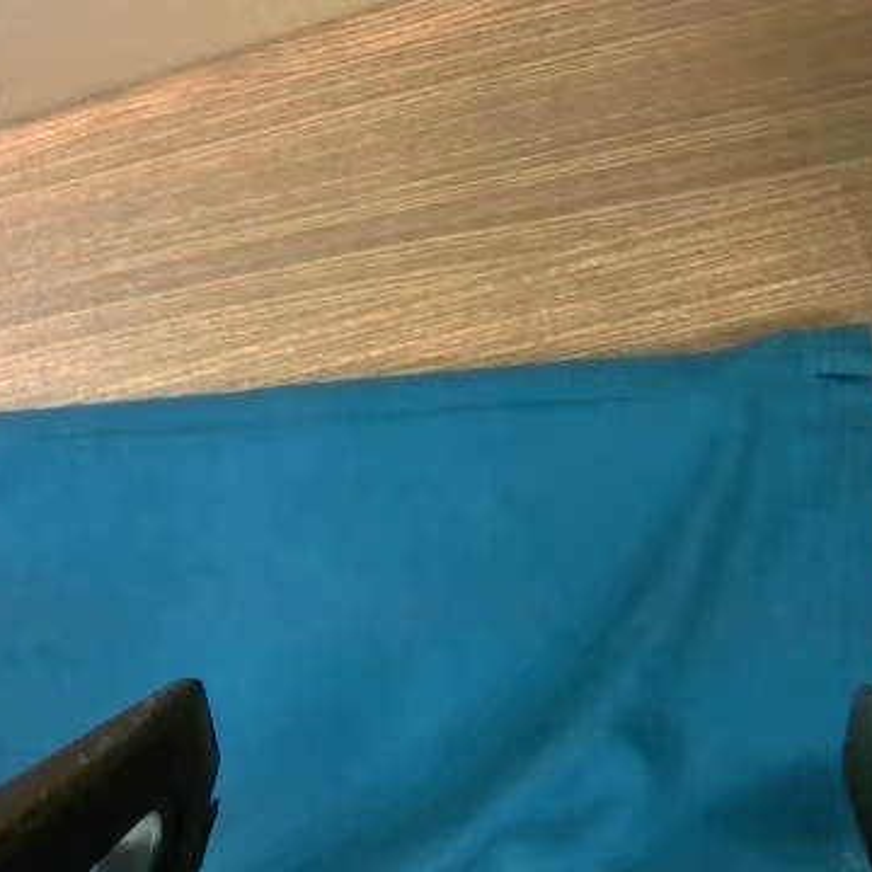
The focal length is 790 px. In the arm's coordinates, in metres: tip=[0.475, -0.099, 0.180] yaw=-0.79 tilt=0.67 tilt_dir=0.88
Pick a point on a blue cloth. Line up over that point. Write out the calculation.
Blue cloth: at (519, 584)
Where the gripper would land: (591, 659)
Error right in the picture ~ -0.026 m
Error up in the picture ~ 0.026 m
Picture right, in the arm's axes = (cos(yaw), sin(yaw)) = (cos(-0.79), sin(-0.79)) = (0.704, -0.710)
Picture up, in the arm's axes = (-sin(yaw), cos(yaw)) = (0.710, 0.704)
Move = error right * picture right + error up * picture up = -0.026 * (0.704, -0.710) + 0.026 * (0.710, 0.704) = (0.000, 0.037) m
Target = tip + move = (0.475, -0.099) + (0.000, 0.037) = (0.475, -0.062) m
Distance to move = sqrt(0.000**2 + 0.037**2) = 0.037 m
Lined up before moving (within 0.02 m)? 0.037 >= 0.02, so no
